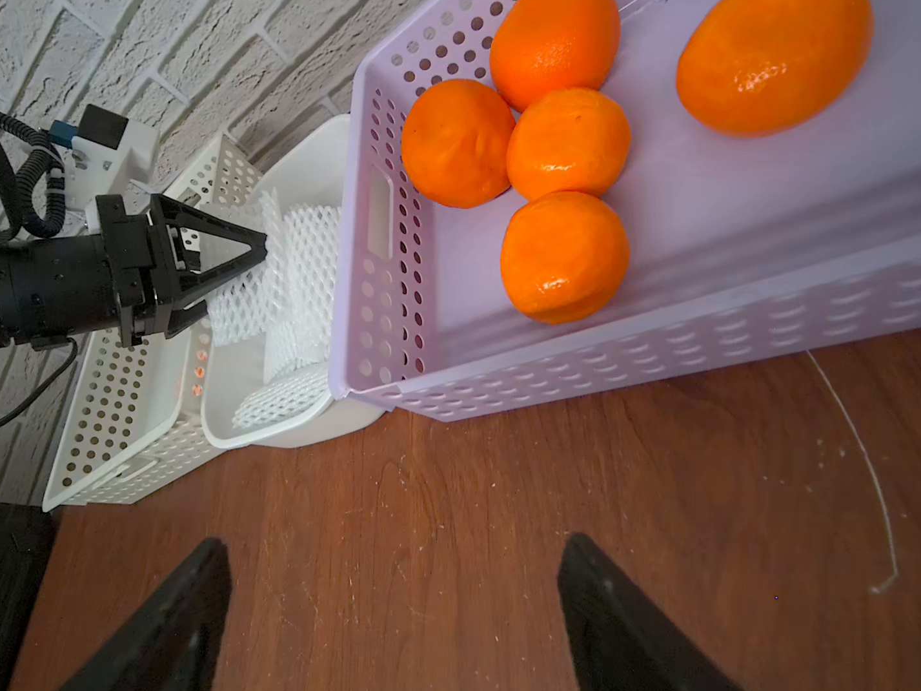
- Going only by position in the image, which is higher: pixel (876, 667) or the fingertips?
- the fingertips
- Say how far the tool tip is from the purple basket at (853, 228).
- 21.1 cm
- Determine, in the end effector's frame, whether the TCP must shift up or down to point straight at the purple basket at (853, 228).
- up
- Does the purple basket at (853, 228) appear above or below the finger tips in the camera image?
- above
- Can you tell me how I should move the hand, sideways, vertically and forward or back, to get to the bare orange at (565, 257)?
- right: 7.6 cm, up: 2.0 cm, forward: 12.8 cm
